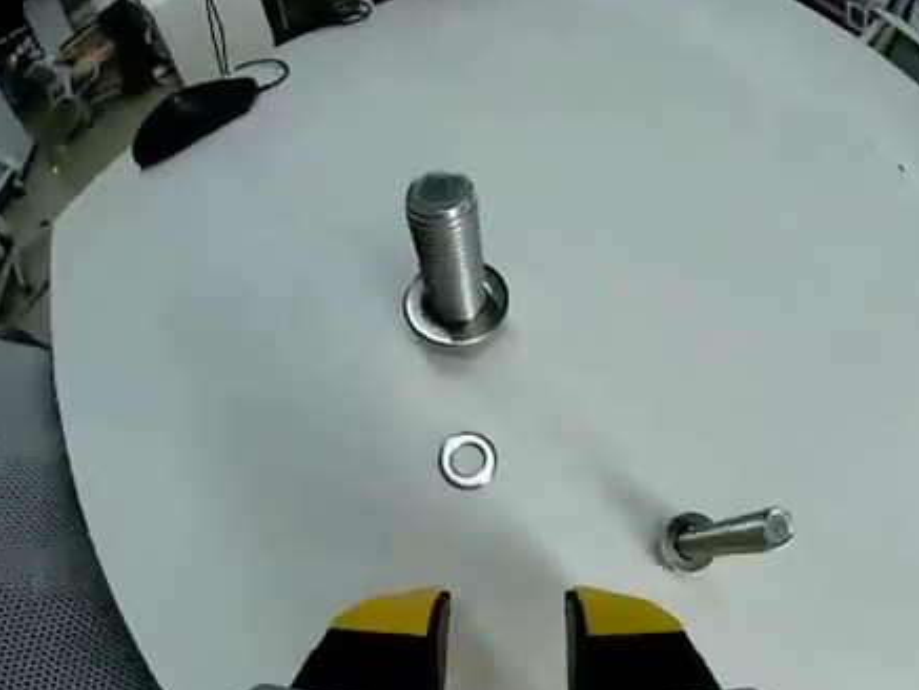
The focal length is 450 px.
[INFO] pixel of the thin bolt: 728,535
[INFO] distance camera to the white round table @ 798,209: 192 millimeters
[INFO] can see the loose washer: yes
[INFO] the thick stud depth: 122 millimeters
